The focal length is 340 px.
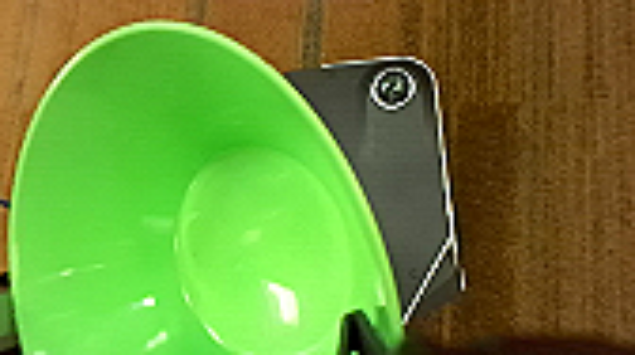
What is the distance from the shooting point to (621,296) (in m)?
0.58

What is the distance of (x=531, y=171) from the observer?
0.64 m

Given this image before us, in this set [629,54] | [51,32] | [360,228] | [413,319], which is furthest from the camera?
[51,32]

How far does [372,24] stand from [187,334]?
0.75 meters

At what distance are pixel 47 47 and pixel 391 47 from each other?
1037mm

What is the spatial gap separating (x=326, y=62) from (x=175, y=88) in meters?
0.67

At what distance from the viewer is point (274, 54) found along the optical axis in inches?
32.32

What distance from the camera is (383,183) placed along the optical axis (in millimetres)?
486

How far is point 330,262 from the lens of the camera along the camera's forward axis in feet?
0.51

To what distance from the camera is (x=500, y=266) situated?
0.63m

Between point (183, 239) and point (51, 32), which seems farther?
point (51, 32)

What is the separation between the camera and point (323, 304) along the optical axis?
0.16 m

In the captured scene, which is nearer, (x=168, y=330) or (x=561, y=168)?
(x=168, y=330)

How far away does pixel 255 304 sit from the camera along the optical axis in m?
0.17

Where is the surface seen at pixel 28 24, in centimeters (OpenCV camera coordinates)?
(-91.2, -48.5, 107.7)

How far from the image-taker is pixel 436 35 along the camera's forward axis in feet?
2.35

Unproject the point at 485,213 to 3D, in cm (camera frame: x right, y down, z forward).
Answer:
(31.9, 6.8, 64.5)

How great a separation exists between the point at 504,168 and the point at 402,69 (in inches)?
12.17

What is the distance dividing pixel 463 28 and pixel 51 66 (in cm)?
114.9

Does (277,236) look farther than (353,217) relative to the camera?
Yes

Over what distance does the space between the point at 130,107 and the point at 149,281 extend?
0.09m

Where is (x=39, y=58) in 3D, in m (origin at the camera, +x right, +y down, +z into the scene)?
(-0.849, -0.366, 1.044)

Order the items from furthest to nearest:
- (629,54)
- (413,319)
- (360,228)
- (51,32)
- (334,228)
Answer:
(51,32) → (629,54) → (413,319) → (334,228) → (360,228)
